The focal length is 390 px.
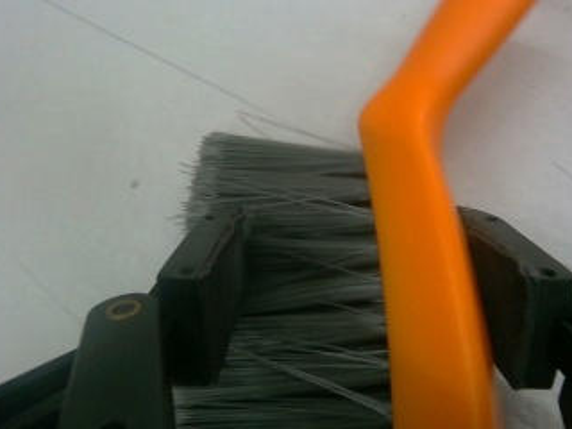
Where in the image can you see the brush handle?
(420, 269)

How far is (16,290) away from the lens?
5.33 inches

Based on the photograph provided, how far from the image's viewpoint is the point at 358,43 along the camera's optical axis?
0.471ft

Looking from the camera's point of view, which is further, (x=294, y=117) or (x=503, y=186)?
(x=294, y=117)

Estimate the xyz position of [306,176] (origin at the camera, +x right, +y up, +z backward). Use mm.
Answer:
(6, 11, -109)

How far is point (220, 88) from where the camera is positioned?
149mm

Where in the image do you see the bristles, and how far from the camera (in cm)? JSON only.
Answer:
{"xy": [292, 269], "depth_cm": 9.8}

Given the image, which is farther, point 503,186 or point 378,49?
point 378,49

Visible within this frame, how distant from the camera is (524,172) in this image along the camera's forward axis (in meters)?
0.110

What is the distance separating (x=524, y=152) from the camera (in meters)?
0.112

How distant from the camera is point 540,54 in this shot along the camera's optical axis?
0.123 m

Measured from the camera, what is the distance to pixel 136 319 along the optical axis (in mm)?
65

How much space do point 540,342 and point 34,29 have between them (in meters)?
0.229

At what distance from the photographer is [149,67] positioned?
162 mm

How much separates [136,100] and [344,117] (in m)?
0.083

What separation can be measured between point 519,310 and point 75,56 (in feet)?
0.627

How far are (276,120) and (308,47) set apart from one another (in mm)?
34

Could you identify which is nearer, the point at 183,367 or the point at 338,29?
the point at 183,367

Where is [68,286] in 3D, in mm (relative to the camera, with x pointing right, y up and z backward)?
(-71, -24, -132)
